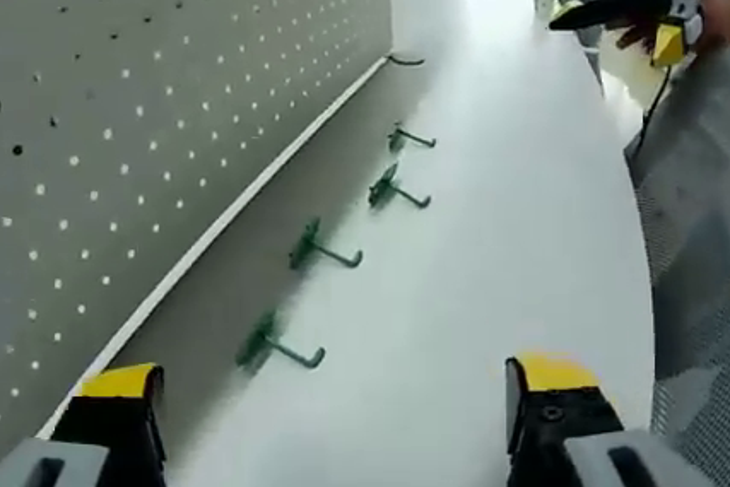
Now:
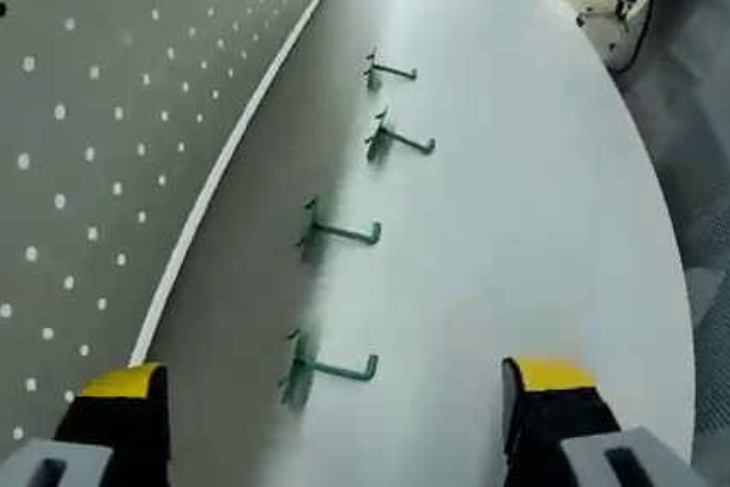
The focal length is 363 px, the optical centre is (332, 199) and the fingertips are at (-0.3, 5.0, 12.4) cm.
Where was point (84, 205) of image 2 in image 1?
[111, 205]
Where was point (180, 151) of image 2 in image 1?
[201, 185]
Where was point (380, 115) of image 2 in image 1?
[388, 169]
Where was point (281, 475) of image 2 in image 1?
[215, 421]
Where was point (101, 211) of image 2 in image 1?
[124, 213]
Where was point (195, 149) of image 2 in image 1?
[214, 187]
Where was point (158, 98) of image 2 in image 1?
[188, 139]
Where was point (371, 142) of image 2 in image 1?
[376, 190]
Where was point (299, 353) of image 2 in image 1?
[264, 330]
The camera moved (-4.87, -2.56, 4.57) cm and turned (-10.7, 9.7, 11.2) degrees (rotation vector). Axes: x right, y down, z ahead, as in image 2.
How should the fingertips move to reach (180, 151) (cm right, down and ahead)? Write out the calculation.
Same point in image 1: (201, 185)
Lens distortion: too large to triangulate
Depth by eye ~ 20.5 cm
Right of the camera ~ -9.2 cm
Down from the camera ~ -2.9 cm
From the fingertips = (right, down, depth) - fingertips = (-9.2, -2.9, 20.5) - (-0.3, 5.0, 12.4) = (-8.9, -7.9, 8.1) cm
Would closing now pinch that exact spot? no
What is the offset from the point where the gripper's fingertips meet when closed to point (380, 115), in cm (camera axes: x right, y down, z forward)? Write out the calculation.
Same point in image 1: (388, 169)
Lens distortion: small
With the camera's turn undone = (388, 169) rotated by (10.7, -9.7, -11.2) degrees = (313, 95)
Disparity in x = 313 - 380 = -67 px
Pixels from centre = 313 - 332 = -19 px
Depth = (focal length * move right - pixels from centre * move ahead) / disparity = (363 * (-4.87) - (-19) * 4.57) / (-67) = (-1767.81 - (-86.83)) / (-67) = -1680.98 / (-67) = 25.1 cm
Right of the camera = (x - centre x) * depth / focal length = (380 - 332) * 25.1 / 363 = 3.3 cm
Down from the camera = (y - centre y) * depth / focal length = (115 - 199) * 25.1 / 363 = -5.8 cm
From the fingertips = (right, down, depth) - fingertips = (3.3, -5.8, 25.1) - (-0.3, 5.0, 12.4) = (3.6, -10.8, 12.7) cm
Would closing now pinch that exact spot? no
